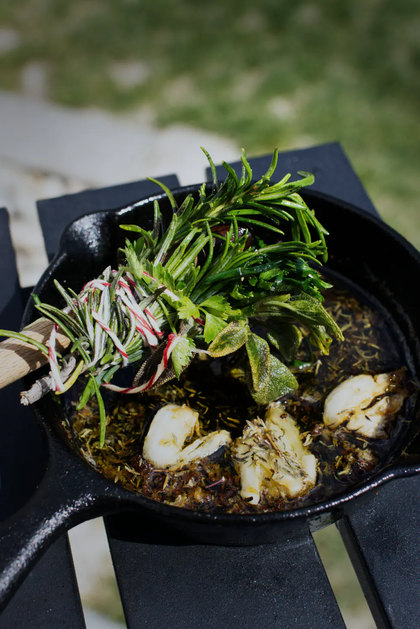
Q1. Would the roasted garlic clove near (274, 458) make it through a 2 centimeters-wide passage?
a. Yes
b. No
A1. b. No

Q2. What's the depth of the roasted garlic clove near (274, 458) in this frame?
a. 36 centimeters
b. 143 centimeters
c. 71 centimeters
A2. a. 36 centimeters

